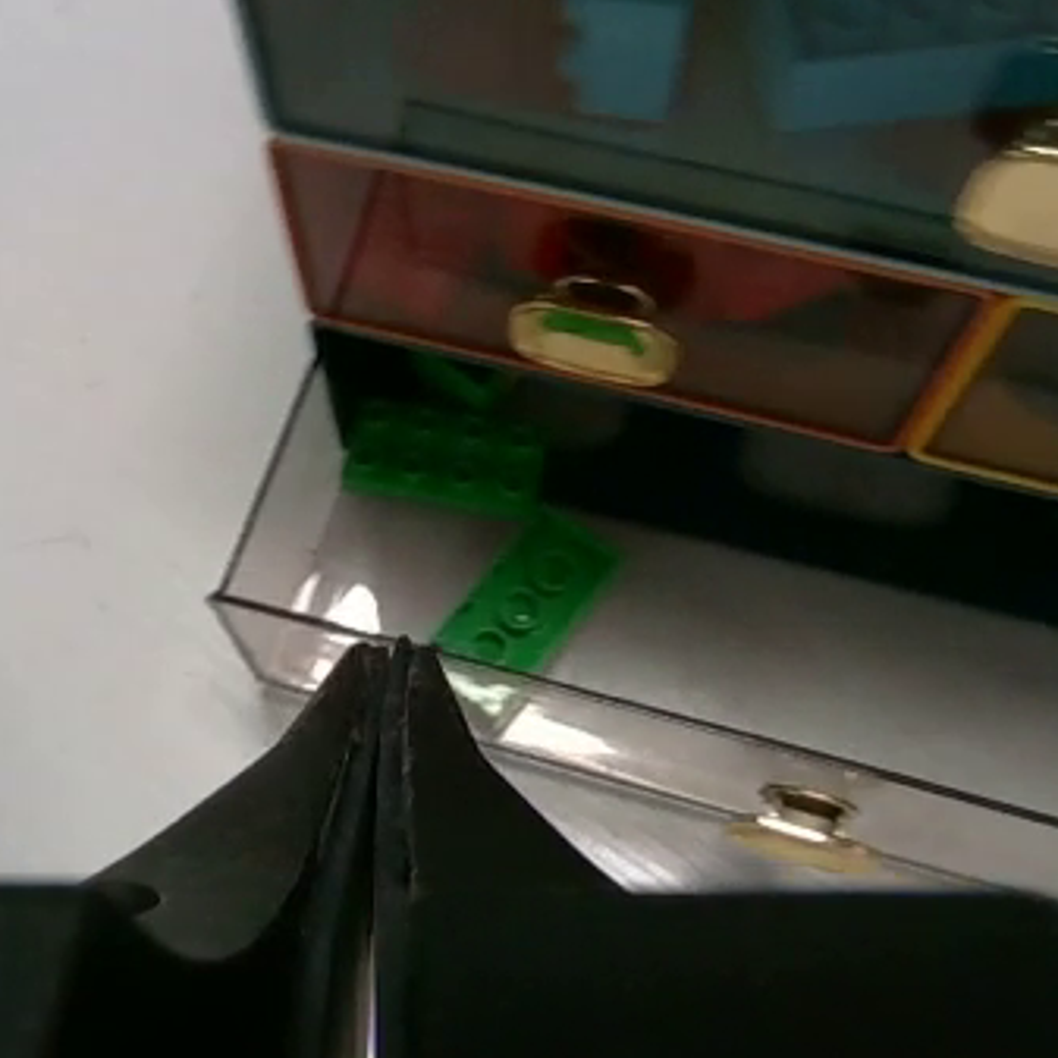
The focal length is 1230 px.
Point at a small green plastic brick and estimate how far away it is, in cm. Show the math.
Location: (550, 576)
Endpoints: (490, 568), (567, 633)
Size in pixels = sqrt((567 - 490)^2 + (633 - 568)^2) = 101 px
Real size: about 3.1 cm
Depth = focal length * real size / size in pixels = 1230 * 3.1 / 101 = 37.8 cm
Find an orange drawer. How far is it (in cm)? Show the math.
Location: (751, 331)
Endpoints: (289, 227), (939, 370)
Size in pixels = sqrt((939 - 289)^2 + (370 - 227)^2) = 666 px
Real size: about 15.9 cm
Depth = focal length * real size / size in pixels = 1230 * 15.9 / 666 = 29.4 cm
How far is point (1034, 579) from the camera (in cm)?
38.7
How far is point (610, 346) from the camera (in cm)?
29.3
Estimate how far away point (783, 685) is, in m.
0.38
